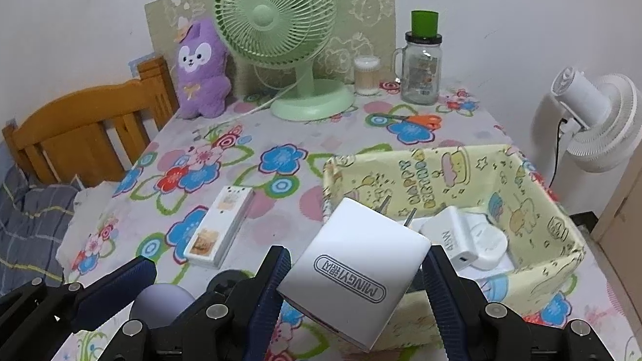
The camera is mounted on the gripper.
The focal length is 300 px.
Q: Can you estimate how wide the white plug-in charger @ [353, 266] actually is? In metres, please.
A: approximately 0.037 metres
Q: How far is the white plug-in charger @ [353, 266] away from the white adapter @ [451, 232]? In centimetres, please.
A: approximately 19.4 centimetres
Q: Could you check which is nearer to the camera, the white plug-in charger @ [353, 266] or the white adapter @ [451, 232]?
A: the white plug-in charger
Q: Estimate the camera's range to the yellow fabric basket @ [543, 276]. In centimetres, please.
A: approximately 17.2 centimetres
